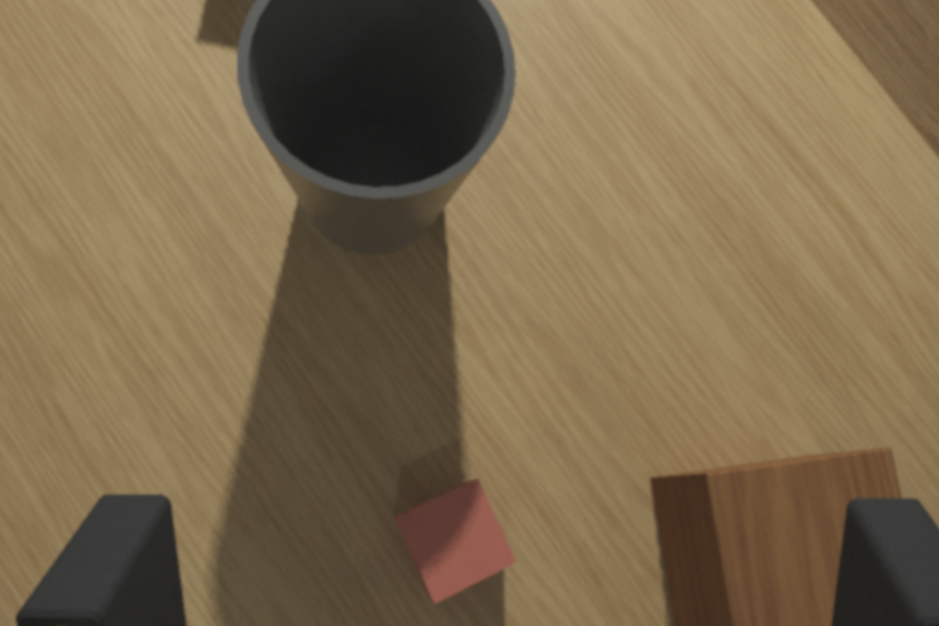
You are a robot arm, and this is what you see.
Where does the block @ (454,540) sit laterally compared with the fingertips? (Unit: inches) 0.6 inches left.
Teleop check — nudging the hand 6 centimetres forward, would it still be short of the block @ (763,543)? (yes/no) Yes.
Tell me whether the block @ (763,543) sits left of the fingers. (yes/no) No.
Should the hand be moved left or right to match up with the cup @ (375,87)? Left.
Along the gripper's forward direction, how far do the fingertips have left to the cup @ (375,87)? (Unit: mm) 245 millimetres.
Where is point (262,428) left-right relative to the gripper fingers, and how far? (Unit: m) 0.084 metres left.
